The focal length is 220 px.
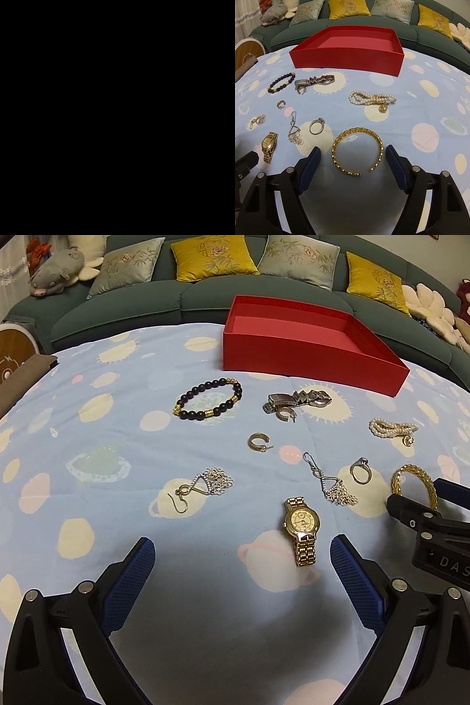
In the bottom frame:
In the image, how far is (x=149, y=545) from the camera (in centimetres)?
10.7

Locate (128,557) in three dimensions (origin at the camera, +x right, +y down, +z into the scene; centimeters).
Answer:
(-4.9, 4.0, 8.9)

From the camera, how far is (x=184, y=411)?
0.198 m

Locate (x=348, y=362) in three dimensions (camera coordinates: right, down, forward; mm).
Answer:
(130, -126, 214)

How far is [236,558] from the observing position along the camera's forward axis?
0.131m

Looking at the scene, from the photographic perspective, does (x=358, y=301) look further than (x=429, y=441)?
Yes

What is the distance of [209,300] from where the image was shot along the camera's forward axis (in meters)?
0.669

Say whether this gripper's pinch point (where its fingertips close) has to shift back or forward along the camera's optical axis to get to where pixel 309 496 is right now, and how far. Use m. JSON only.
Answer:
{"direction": "forward", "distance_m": 0.027}

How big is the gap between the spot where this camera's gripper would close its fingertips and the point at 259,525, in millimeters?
19

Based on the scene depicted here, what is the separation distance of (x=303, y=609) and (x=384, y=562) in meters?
0.071

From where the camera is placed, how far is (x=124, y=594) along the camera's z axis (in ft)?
0.245

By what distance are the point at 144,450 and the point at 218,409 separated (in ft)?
0.250

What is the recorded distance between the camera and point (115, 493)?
6.03 inches

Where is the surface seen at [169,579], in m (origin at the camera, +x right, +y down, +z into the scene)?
(-0.041, 0.066, 0.122)

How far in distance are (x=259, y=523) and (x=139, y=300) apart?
98.1 cm

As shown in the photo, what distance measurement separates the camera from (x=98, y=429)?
19.2cm

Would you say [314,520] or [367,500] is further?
[367,500]

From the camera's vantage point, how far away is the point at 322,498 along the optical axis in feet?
0.512

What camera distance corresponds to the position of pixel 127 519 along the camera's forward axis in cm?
14.2

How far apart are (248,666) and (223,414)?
0.199 meters

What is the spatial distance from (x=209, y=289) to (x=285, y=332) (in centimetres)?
60.8

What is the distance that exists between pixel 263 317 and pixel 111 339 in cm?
29.4

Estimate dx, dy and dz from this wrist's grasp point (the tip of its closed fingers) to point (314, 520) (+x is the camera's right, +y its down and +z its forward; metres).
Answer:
(0.046, -0.008, 0.005)

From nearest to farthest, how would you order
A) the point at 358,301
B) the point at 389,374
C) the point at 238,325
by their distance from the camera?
1. the point at 389,374
2. the point at 238,325
3. the point at 358,301

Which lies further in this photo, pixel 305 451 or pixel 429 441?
pixel 429 441

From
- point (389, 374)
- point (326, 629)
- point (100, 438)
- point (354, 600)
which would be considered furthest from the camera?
point (389, 374)

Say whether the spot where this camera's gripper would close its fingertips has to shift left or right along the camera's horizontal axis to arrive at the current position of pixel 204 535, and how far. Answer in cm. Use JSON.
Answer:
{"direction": "left", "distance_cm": 2.5}
